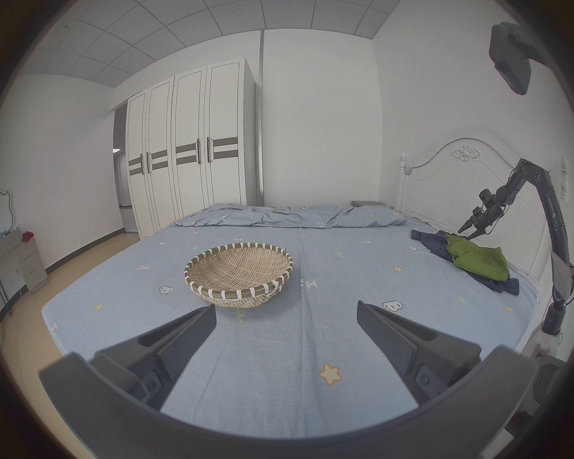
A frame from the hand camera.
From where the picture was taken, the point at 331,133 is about 166.6 cm away.
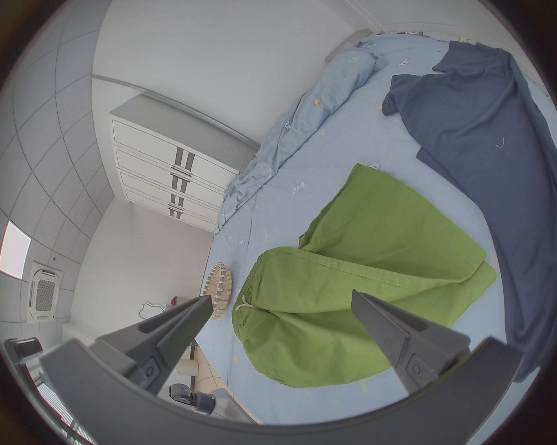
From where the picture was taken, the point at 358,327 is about 17.1 cm away.
